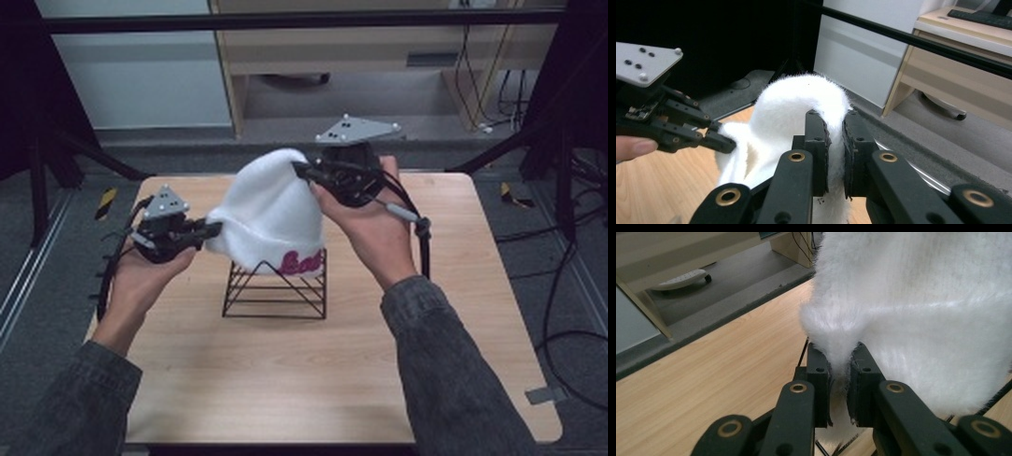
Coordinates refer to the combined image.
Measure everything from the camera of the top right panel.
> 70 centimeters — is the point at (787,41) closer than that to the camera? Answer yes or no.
no
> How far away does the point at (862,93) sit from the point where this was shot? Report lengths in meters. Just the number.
1.607
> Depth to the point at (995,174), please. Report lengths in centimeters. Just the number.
123.1
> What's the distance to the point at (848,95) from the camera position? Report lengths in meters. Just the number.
1.707
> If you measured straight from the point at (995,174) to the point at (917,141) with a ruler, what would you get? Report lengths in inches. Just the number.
18.1
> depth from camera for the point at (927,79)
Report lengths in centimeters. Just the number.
124.3
